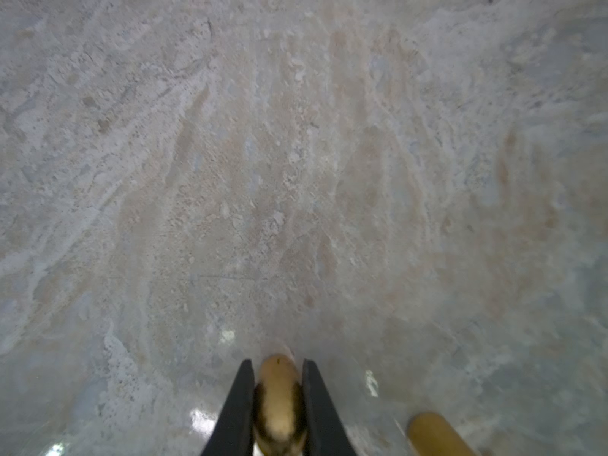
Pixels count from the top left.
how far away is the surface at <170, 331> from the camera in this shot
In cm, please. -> Roughly 10.7 cm.
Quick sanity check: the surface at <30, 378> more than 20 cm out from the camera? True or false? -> False.
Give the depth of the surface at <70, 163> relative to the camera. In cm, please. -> Roughly 10.9 cm.
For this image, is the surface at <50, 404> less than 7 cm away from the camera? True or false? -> False.
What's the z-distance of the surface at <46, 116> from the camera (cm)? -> Roughly 11.0 cm.
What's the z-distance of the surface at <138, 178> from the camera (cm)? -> Roughly 11.0 cm.
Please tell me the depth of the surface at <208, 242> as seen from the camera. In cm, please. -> Roughly 11.0 cm.
